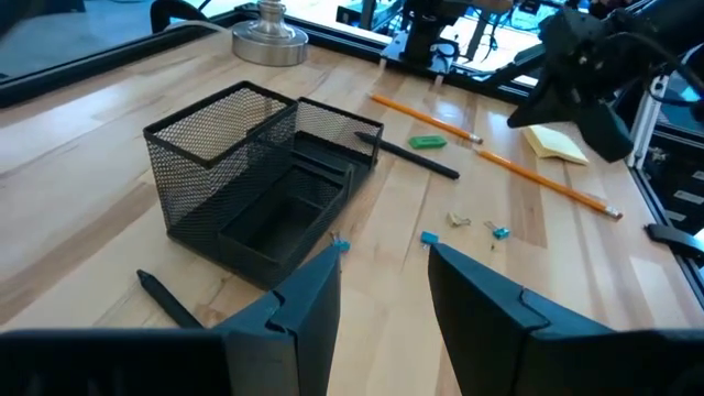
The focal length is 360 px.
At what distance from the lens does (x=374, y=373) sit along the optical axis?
0.232 meters

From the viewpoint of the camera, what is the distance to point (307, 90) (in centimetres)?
53.1

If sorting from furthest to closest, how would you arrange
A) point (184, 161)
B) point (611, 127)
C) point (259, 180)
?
1. point (611, 127)
2. point (259, 180)
3. point (184, 161)

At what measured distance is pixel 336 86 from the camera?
1.843 ft

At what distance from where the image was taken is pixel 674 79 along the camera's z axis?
529 mm

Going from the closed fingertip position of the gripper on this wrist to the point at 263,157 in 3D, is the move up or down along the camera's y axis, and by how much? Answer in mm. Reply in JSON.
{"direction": "up", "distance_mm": 53}

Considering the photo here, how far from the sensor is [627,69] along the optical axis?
334mm

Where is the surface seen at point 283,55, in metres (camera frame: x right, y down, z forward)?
(-0.115, -0.237, 0.576)

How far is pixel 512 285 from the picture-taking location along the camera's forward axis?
7.6 centimetres

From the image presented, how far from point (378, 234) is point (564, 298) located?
6.76 inches

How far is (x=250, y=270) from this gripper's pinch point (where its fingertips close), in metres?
0.172

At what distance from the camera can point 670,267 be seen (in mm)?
366

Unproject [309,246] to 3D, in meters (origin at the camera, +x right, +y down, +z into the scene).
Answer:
(-0.037, 0.037, 0.293)

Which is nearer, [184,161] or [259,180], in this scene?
[184,161]

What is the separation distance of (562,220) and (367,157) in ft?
0.752

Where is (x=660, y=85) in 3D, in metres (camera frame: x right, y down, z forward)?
(0.466, -0.177, 0.536)

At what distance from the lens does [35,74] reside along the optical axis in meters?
0.407

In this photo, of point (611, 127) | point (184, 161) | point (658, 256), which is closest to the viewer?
point (184, 161)

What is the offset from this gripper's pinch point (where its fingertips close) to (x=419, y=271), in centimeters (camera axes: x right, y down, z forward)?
(4.6, 4.0, 19.5)

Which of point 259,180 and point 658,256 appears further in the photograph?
point 658,256

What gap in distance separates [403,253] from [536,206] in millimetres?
193

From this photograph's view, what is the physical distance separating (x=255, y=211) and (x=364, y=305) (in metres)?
0.117

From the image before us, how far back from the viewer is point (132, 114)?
0.406 m

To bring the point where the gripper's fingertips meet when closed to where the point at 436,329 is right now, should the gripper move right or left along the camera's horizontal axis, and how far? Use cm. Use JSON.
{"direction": "right", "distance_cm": 5.1}

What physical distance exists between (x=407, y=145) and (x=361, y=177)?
0.352 ft

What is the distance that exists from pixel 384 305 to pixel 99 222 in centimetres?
23.7
